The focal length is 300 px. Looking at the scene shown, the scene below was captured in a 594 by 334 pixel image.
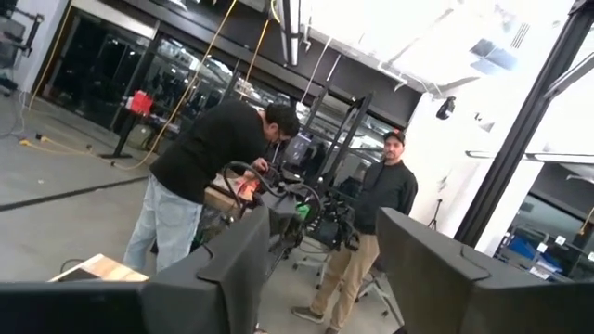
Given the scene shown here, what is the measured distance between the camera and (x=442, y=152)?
4.040 meters

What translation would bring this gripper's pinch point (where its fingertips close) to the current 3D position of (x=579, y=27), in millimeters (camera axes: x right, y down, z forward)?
(540, -298, 476)

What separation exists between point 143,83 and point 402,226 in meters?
5.203

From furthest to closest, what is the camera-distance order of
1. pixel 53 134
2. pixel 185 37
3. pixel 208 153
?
1. pixel 185 37
2. pixel 53 134
3. pixel 208 153

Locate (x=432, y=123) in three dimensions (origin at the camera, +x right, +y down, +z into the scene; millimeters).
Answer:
(1839, -631, 4112)

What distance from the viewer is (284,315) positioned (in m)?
2.450

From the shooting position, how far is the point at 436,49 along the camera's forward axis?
3324mm

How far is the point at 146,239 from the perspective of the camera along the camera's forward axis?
5.305 ft

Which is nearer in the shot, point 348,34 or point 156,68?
point 348,34

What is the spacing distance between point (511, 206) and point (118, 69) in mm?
5758

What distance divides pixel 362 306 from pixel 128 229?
8.127 ft

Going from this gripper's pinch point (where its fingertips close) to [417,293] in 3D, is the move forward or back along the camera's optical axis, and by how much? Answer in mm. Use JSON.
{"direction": "back", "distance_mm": 32}

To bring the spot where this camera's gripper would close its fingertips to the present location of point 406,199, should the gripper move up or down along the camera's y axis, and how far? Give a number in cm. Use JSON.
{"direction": "down", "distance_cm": 19.2}

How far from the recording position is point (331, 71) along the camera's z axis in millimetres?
4467

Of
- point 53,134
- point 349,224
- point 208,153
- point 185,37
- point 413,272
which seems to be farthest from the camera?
point 185,37

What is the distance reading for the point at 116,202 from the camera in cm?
291.6

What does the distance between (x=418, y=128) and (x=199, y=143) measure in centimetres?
353.8

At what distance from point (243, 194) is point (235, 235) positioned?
1906 millimetres

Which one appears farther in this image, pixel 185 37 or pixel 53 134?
pixel 185 37

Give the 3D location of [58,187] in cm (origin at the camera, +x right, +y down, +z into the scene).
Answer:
(-216.1, 16.2, 266.9)

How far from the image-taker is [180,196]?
134.2 cm

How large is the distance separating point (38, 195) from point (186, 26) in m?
3.165

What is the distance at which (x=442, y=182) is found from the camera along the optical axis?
3.995 m

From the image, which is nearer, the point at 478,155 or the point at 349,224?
the point at 349,224

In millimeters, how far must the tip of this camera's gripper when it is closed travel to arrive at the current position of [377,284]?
3896

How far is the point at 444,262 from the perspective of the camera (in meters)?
0.066

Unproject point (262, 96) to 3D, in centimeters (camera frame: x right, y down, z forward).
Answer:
(-55.1, -110.8, 451.5)
